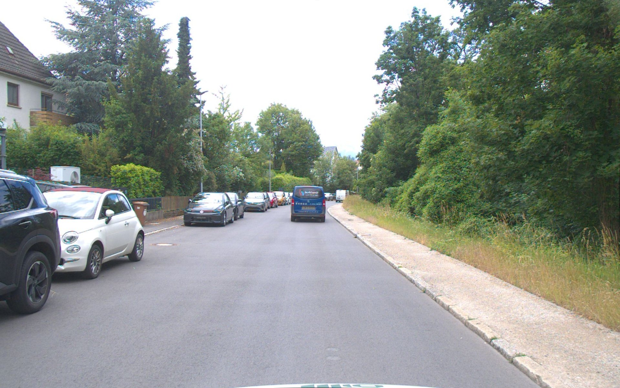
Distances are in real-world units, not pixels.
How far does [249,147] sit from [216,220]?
3953cm

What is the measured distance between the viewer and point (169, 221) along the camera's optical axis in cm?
2472

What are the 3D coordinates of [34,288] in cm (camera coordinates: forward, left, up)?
(637, 343, -113)

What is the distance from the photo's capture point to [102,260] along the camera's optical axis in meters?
9.23

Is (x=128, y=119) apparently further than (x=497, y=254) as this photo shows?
Yes

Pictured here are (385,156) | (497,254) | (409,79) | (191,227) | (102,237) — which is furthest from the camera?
(385,156)

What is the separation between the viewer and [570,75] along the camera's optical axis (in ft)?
41.3

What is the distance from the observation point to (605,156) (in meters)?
13.2

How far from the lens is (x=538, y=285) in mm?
7820

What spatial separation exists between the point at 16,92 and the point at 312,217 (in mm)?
22758

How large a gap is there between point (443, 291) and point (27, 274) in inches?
228

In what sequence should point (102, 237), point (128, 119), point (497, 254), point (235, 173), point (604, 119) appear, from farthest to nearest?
point (235, 173) → point (128, 119) → point (604, 119) → point (497, 254) → point (102, 237)

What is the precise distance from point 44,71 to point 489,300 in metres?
37.4

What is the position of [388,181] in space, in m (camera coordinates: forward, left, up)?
(40.16, -5.69, 0.69)

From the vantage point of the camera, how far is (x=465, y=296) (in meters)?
7.59

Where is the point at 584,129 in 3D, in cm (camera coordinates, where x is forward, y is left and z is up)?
(1307, -677, 146)

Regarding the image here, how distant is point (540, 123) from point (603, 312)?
25.3 feet

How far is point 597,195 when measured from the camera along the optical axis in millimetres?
14190

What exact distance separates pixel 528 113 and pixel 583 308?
29.4ft

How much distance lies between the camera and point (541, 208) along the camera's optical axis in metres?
18.6

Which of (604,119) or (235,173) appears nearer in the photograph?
(604,119)

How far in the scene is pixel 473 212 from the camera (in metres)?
24.4
